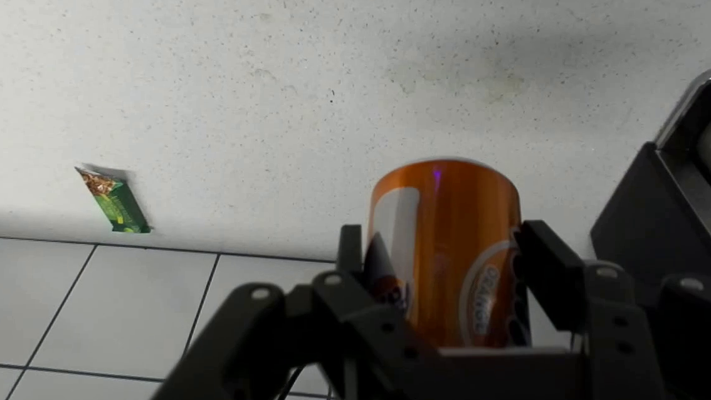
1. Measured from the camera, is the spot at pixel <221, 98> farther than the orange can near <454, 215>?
yes
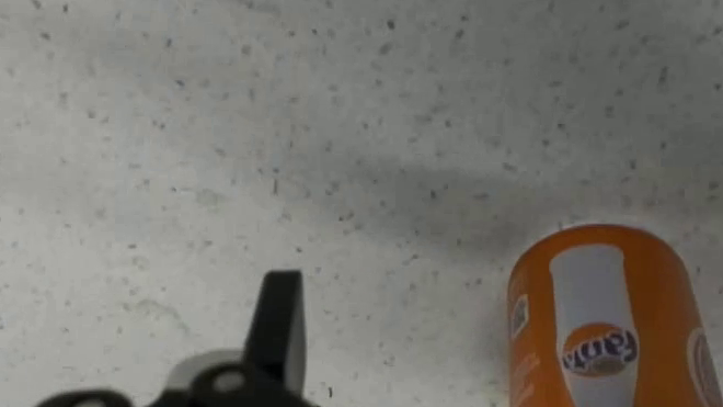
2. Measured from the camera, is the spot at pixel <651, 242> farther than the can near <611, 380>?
yes
